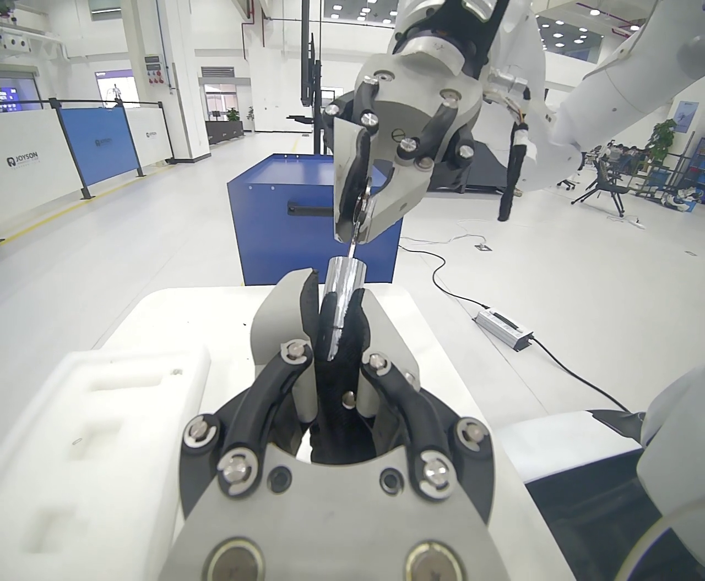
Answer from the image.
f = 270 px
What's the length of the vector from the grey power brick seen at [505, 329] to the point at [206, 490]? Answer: 1.59m
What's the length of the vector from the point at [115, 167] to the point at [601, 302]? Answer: 6.07m
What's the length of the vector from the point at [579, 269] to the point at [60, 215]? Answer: 5.32m
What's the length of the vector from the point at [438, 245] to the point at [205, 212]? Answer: 2.53m
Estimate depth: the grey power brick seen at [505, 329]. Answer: 1.36m
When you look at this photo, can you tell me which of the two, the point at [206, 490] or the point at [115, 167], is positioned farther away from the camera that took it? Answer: the point at [115, 167]
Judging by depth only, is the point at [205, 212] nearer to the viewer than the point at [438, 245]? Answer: no
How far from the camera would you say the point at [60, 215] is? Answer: 2.79m
